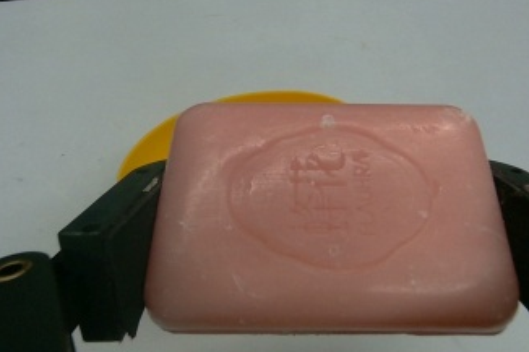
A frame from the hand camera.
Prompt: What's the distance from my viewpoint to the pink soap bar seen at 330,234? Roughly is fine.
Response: 7 cm.

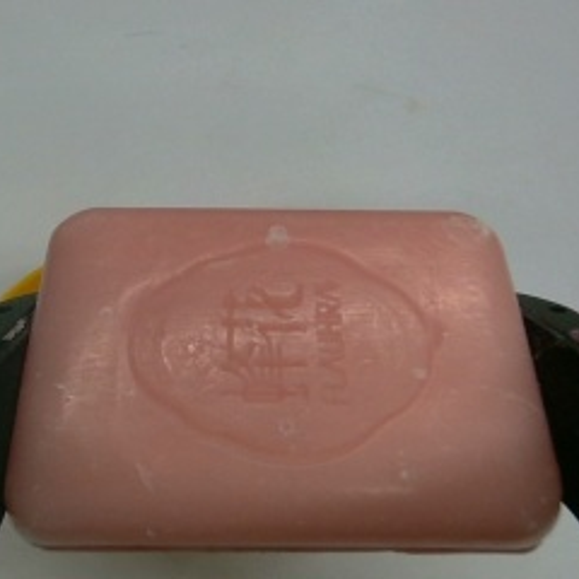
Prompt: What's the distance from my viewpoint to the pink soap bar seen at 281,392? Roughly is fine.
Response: 7 cm.

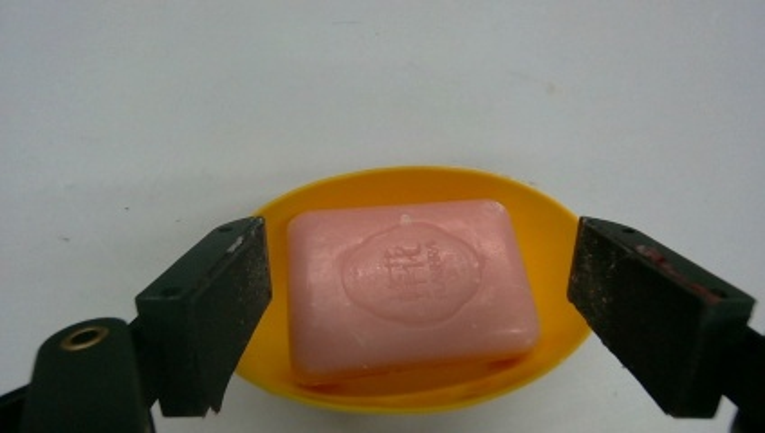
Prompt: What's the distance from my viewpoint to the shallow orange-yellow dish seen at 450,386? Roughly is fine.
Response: 12 cm.

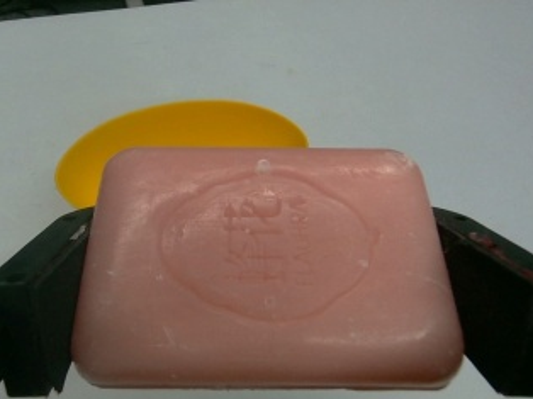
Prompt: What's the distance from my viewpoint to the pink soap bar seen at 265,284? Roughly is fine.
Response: 7 cm.

